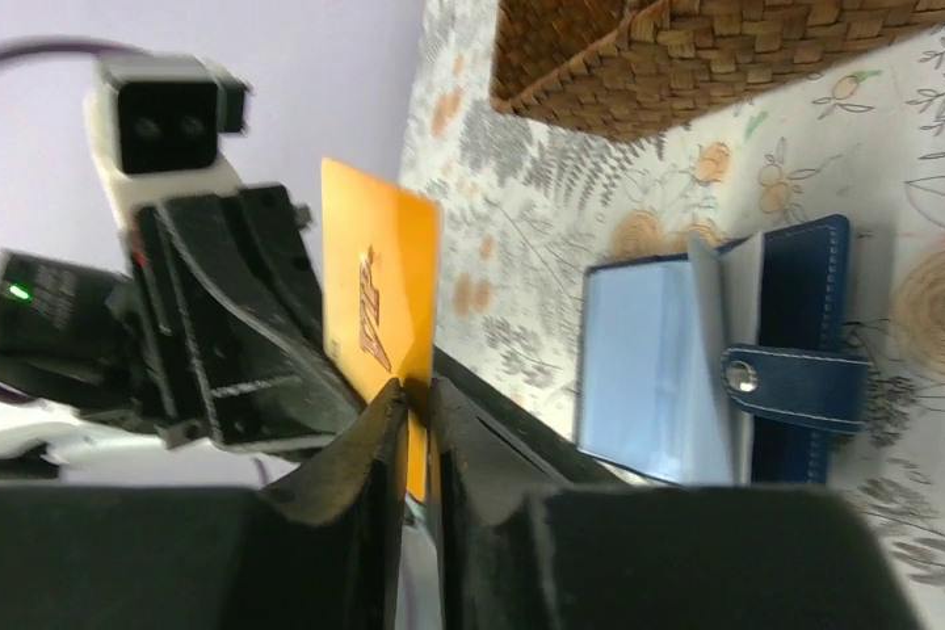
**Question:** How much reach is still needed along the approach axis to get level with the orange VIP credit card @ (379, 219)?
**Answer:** 2.7 centimeters

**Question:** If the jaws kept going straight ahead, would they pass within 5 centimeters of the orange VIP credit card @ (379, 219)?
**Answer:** yes

